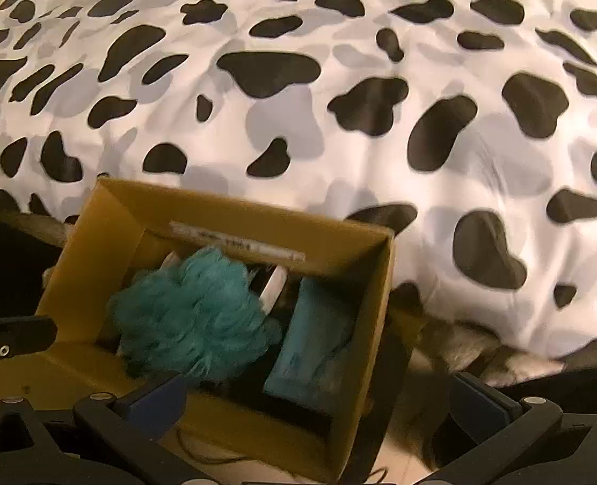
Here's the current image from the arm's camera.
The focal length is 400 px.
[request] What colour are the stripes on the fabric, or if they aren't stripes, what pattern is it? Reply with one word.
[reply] Spots
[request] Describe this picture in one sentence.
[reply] An open cardboard box holding a teal mesh pouf, a light teal packet and a few other items sits beside white fabric with black and grey cow-like spots, with gripper parts showing at the bottom edge.
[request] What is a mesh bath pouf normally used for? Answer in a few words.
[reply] Washing the body
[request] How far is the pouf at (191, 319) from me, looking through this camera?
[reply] ~11.0 inches
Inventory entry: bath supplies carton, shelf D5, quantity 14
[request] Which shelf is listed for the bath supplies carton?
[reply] The bath supplies carton is listed on shelf D5.
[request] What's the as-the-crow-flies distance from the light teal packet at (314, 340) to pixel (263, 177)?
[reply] ~5.8 inches
